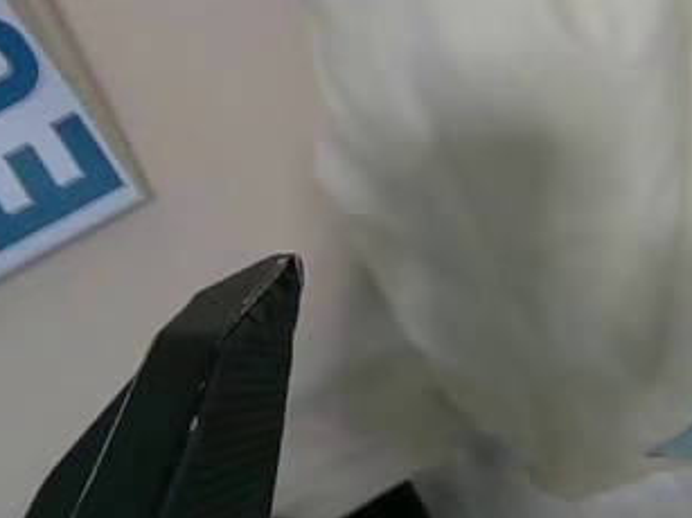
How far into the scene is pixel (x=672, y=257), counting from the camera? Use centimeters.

~29.9 cm

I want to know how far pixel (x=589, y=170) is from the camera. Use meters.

~0.278 m

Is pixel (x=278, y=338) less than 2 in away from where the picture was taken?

no

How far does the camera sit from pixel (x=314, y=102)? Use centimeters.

~31.8 cm

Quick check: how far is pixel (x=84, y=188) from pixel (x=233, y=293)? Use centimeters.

~22.3 cm

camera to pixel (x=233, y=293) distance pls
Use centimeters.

~10.1 cm

